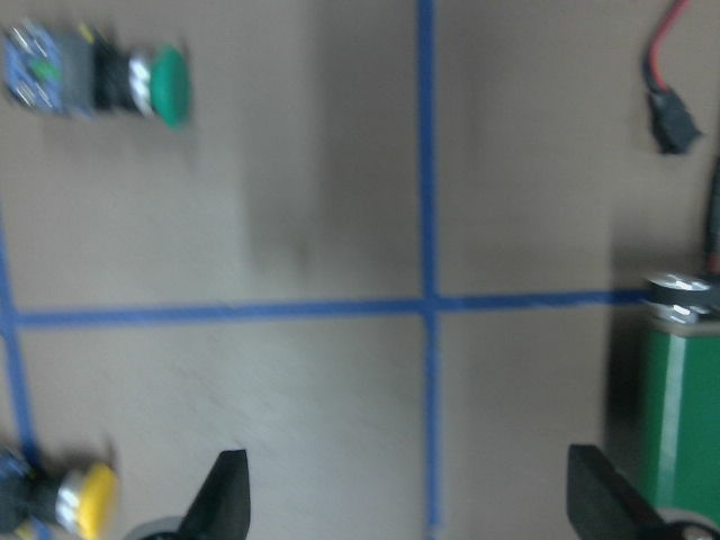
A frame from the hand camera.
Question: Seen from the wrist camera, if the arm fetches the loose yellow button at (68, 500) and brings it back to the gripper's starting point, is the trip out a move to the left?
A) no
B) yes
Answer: B

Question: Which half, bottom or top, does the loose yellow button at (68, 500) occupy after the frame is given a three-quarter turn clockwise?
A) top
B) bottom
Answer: B

